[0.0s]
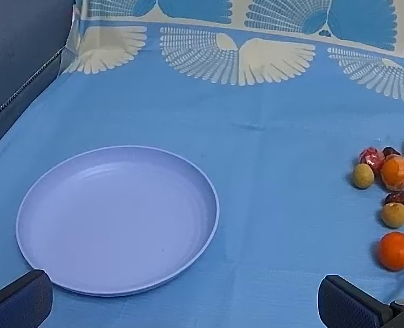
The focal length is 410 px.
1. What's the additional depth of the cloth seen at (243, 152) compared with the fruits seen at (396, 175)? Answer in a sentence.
Compared with the fruits seen at (396, 175), the cloth seen at (243, 152) is farther from the lens by 76mm.
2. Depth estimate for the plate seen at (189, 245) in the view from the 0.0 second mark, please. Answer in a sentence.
The depth of the plate seen at (189, 245) in the view from the 0.0 second mark is 371mm.
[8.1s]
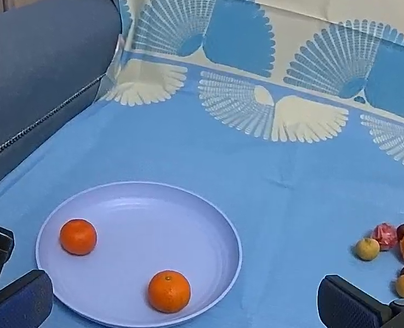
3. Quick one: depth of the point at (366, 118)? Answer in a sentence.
The z-distance from the camera to the point at (366, 118) is 700mm.
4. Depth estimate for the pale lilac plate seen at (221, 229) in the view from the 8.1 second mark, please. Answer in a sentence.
Along the camera's viewing axis, the pale lilac plate seen at (221, 229) in the view from the 8.1 second mark is 427mm out.
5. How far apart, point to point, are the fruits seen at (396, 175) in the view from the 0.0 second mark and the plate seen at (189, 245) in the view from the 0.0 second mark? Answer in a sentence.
distance from the fruits seen at (396, 175) in the view from the 0.0 second mark to the plate seen at (189, 245) in the view from the 0.0 second mark is roughly 241mm
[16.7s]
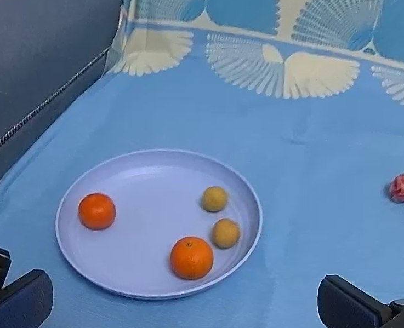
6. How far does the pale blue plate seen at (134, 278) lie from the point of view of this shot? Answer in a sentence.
Seen from the camera, the pale blue plate seen at (134, 278) lies at a depth of 353mm.
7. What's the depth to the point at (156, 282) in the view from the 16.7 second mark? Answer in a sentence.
Measured from the camera, the point at (156, 282) in the view from the 16.7 second mark is 350mm away.
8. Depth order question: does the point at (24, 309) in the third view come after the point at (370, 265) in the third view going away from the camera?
no
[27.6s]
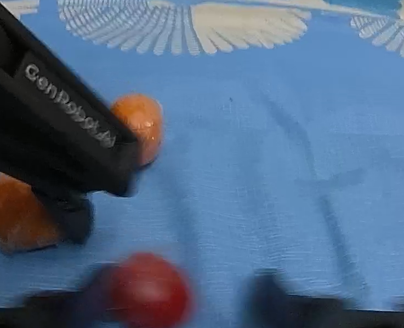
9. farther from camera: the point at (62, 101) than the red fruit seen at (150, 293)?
no
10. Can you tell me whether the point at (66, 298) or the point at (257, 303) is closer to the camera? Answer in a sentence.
Looking at the point at (66, 298) and the point at (257, 303), the camera sits closer to the point at (66, 298).
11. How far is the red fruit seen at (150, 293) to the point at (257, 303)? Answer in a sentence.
The red fruit seen at (150, 293) and the point at (257, 303) are 44mm apart.
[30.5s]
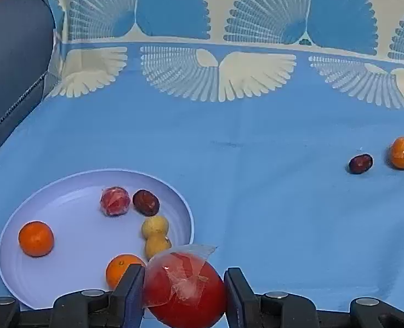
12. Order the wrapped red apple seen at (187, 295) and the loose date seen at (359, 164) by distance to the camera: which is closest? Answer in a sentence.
Between the wrapped red apple seen at (187, 295) and the loose date seen at (359, 164), the one more in the foreground is the wrapped red apple.
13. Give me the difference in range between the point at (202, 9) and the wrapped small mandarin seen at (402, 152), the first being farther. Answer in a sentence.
The range offset of the point at (202, 9) beyond the wrapped small mandarin seen at (402, 152) is 235mm.
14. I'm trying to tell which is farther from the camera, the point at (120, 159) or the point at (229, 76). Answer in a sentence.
Looking at the point at (120, 159) and the point at (229, 76), the one further back is the point at (229, 76).
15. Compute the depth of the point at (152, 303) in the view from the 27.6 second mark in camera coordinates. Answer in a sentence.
The camera sees the point at (152, 303) in the view from the 27.6 second mark at a depth of 135mm.
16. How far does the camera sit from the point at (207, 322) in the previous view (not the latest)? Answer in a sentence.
Seen from the camera, the point at (207, 322) in the previous view (not the latest) lies at a depth of 144mm.
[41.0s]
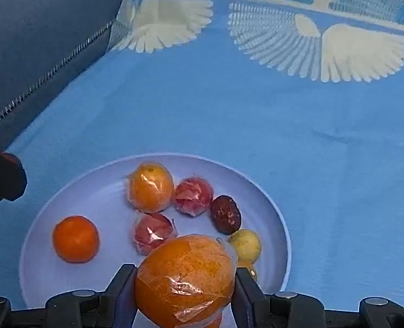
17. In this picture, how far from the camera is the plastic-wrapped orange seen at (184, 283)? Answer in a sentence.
The z-distance from the camera to the plastic-wrapped orange seen at (184, 283) is 126mm.
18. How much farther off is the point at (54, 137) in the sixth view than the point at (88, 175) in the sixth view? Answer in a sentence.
Behind the point at (88, 175) in the sixth view, at a greater camera distance, sits the point at (54, 137) in the sixth view, by 75mm.
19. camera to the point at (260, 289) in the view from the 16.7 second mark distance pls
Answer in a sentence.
The camera's distance to the point at (260, 289) in the view from the 16.7 second mark comes out to 348mm.
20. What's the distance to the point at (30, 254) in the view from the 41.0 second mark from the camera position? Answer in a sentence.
The point at (30, 254) in the view from the 41.0 second mark is at a depth of 291mm.
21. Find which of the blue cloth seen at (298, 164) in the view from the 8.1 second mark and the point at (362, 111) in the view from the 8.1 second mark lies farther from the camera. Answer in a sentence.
Comparing the blue cloth seen at (298, 164) in the view from the 8.1 second mark with the point at (362, 111) in the view from the 8.1 second mark, the object at greater depth is the point at (362, 111) in the view from the 8.1 second mark.
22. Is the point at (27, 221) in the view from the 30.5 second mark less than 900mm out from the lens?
yes
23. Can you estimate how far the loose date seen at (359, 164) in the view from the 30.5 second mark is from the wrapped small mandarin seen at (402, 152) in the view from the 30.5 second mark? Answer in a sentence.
The distance from the wrapped small mandarin seen at (402, 152) in the view from the 30.5 second mark to the loose date seen at (359, 164) in the view from the 30.5 second mark is 60mm.
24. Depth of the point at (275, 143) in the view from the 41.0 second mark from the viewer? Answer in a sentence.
The camera is separated from the point at (275, 143) in the view from the 41.0 second mark by 408mm.
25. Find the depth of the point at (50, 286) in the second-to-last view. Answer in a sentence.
Seen from the camera, the point at (50, 286) in the second-to-last view lies at a depth of 361mm.
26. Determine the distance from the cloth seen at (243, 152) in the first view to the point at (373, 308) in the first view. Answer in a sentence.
The point at (373, 308) in the first view lies at a distance from the cloth seen at (243, 152) in the first view of about 403mm.
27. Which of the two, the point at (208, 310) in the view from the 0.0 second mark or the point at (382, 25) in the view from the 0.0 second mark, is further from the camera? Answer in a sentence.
Checking the point at (208, 310) in the view from the 0.0 second mark against the point at (382, 25) in the view from the 0.0 second mark, the farther from the camera turns out to be the point at (382, 25) in the view from the 0.0 second mark.
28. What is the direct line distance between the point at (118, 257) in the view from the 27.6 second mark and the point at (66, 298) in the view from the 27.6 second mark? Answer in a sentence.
distance from the point at (118, 257) in the view from the 27.6 second mark to the point at (66, 298) in the view from the 27.6 second mark is roughly 78mm
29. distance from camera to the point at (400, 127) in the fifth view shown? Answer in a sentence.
The point at (400, 127) in the fifth view shown has a depth from the camera of 536mm.
